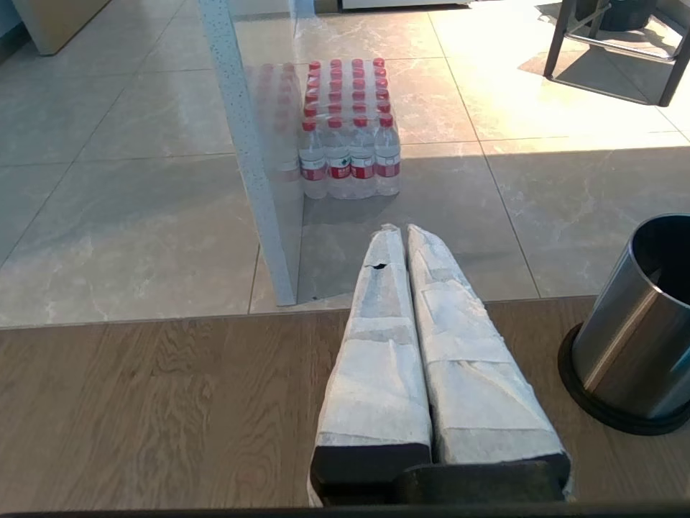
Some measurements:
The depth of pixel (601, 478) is 27 in.
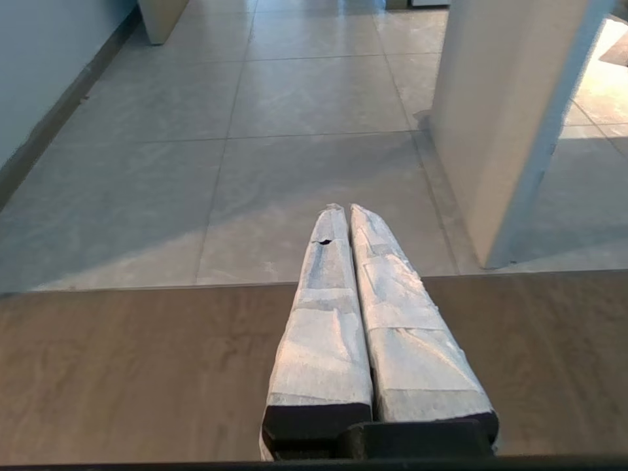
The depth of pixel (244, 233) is 42 in.
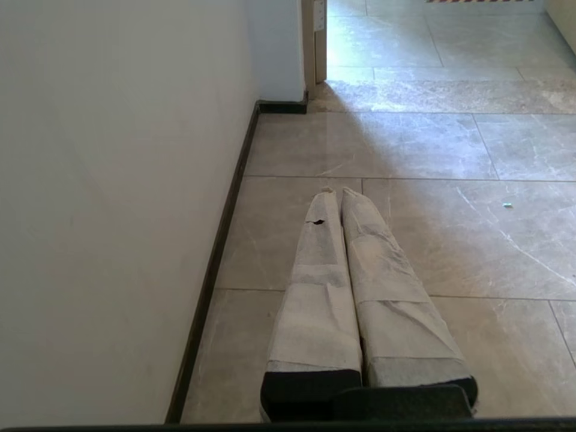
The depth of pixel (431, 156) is 47 in.
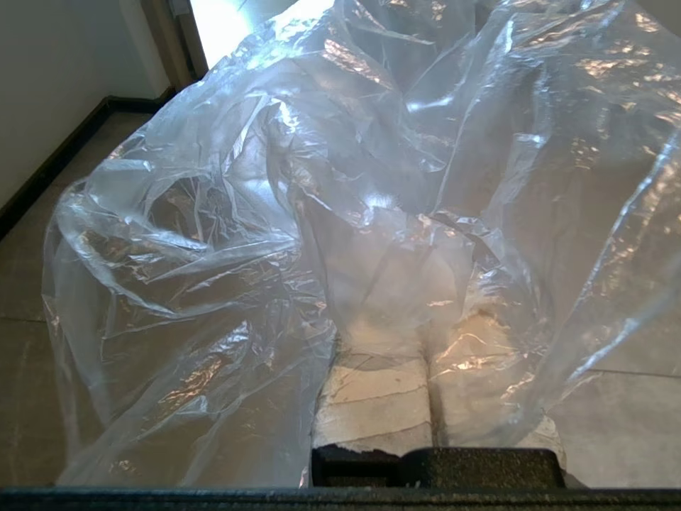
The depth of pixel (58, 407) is 32 in.
